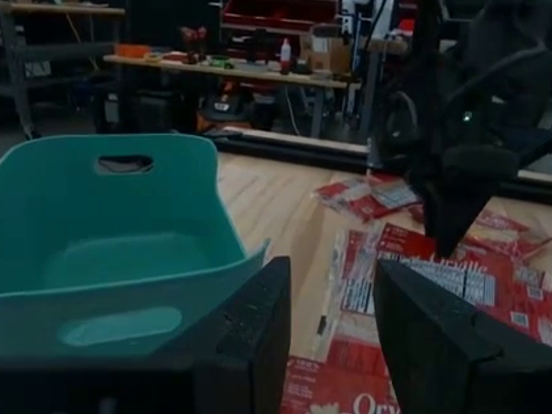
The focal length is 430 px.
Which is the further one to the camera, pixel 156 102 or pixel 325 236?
pixel 156 102

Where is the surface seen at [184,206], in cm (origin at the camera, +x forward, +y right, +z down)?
(47.4, -10.0, -0.1)

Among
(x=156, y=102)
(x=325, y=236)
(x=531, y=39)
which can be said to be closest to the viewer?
(x=531, y=39)

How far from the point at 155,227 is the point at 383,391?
30.2 centimetres

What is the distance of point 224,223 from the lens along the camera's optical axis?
387mm

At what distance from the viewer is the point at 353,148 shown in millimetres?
856

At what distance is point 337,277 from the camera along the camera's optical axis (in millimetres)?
452

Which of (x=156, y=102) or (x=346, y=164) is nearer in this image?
(x=346, y=164)

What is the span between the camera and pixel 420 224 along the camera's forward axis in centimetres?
58.0

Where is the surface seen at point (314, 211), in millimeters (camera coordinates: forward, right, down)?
(603, 55, 7)

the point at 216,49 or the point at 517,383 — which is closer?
the point at 517,383

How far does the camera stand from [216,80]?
3.319m

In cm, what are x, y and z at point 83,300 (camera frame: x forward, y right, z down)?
(22.8, -10.1, 4.9)

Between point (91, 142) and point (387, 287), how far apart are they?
40.9 cm

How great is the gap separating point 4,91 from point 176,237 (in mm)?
3779

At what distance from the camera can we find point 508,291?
432 millimetres

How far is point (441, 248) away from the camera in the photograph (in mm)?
397

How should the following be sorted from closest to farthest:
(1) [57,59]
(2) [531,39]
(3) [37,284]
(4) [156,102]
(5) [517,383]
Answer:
(5) [517,383] < (2) [531,39] < (3) [37,284] < (4) [156,102] < (1) [57,59]

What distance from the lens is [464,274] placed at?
1.492 ft

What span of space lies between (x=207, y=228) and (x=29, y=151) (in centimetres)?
17.9

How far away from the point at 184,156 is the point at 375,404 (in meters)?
0.301

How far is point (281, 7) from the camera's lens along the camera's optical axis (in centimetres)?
358.6

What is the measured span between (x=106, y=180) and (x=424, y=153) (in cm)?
31.8
